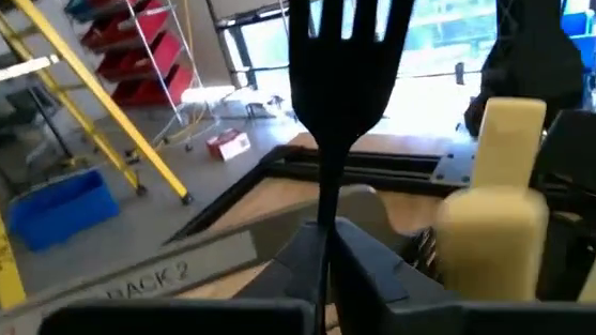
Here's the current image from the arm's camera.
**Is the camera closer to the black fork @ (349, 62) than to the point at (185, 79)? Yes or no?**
yes

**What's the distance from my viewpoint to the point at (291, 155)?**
2.0 feet

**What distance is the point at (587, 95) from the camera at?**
1.1 feet

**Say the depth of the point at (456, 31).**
9.1 feet

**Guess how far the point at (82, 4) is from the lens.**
11.1 feet

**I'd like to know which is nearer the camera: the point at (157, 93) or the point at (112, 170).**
the point at (112, 170)

